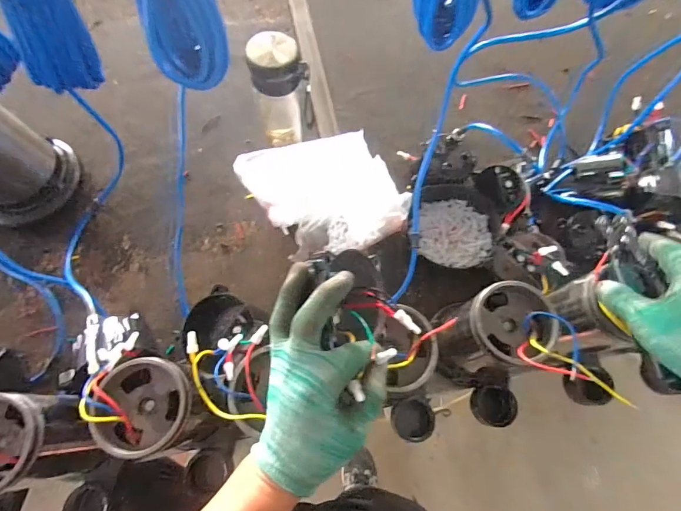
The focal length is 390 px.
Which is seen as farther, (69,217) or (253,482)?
(69,217)

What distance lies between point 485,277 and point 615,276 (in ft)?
0.64

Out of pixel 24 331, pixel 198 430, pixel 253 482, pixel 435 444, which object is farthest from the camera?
pixel 435 444

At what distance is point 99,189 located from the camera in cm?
64.2

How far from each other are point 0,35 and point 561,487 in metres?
1.53

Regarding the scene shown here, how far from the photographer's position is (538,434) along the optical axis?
1.21 metres

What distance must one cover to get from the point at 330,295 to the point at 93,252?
19.20 inches

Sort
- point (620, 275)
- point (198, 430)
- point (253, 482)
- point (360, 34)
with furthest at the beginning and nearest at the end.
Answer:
point (360, 34)
point (198, 430)
point (620, 275)
point (253, 482)

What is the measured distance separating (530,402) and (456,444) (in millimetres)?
270

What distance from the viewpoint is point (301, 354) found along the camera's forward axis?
0.31 m

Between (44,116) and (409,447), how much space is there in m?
1.24

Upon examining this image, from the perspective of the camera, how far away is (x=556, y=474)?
3.801ft

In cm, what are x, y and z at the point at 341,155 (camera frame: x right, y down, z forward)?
(0.2, -16.4, 63.8)

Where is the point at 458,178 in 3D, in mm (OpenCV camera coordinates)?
(196, -127, 642)

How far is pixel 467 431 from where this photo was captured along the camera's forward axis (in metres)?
1.24

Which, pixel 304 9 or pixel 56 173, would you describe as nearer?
pixel 56 173

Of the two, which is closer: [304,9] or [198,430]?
[198,430]

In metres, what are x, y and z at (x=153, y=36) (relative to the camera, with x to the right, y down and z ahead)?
(-0.150, -0.176, 0.311)

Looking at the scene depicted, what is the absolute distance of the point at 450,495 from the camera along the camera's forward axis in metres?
1.19

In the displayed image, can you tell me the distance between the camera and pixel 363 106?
2.384ft

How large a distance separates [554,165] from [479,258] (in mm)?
204

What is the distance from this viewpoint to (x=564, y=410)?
1177 mm

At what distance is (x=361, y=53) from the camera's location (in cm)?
77.3
